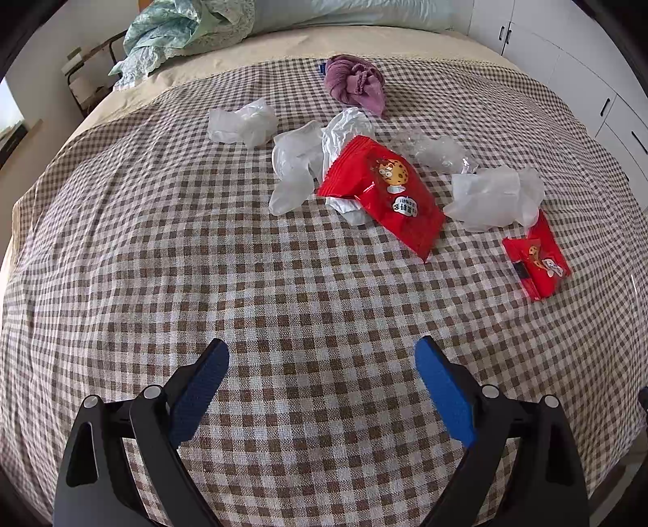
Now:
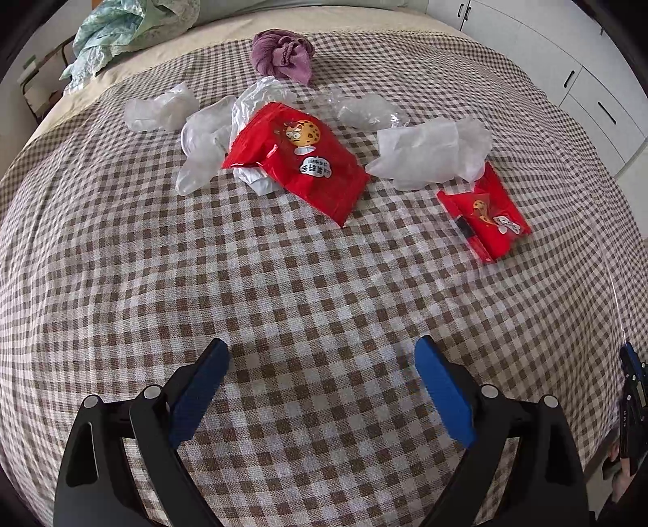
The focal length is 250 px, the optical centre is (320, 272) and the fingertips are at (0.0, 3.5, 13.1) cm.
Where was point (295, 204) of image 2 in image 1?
[384, 238]
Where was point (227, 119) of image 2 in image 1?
[316, 146]
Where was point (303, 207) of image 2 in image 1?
[391, 241]
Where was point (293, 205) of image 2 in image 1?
[382, 238]
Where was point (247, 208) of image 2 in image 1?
[341, 236]
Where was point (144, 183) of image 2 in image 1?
[231, 196]
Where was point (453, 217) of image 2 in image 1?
[511, 260]
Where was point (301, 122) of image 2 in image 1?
[391, 161]
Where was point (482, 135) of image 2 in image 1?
[538, 184]
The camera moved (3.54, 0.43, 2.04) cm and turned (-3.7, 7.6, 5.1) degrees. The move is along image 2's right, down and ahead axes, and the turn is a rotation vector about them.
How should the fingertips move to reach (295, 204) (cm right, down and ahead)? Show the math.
Same point in image 1: (384, 238)
Lens distortion: small
Corrected for the turn = (384, 238) rotated by (3.7, -7.6, -5.1) degrees = (346, 218)
Parallax in x = 346 - 295 = 51 px
Pixels from centre = 346 - 320 = 26 px
Depth = (focal length * move right - pixels from centre * move ahead) / parallax = (250 * 3.54 - 26 * 2.04) / 51 = (885 - 53.04) / 51 = 831.96 / 51 = 16.3 cm
Right of the camera ~ -1.6 cm
Down from the camera ~ -4.6 cm
From the fingertips = (right, down, depth) - fingertips = (-1.6, -4.6, 16.3) - (0.0, 3.5, 13.1) = (-1.6, -8.1, 3.2) cm
Would the fingertips close on that exact spot? no
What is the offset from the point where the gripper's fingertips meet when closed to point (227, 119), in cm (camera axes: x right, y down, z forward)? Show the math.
Same point in image 1: (316, 146)
Lens distortion: too large to triangulate
Depth ~ 15.5 cm
Right of the camera ~ -7.1 cm
Down from the camera ~ -11.7 cm
From the fingertips = (right, down, depth) - fingertips = (-7.1, -11.7, 15.5) - (0.0, 3.5, 13.1) = (-7.1, -15.2, 2.4) cm
Would the fingertips close on that exact spot? no
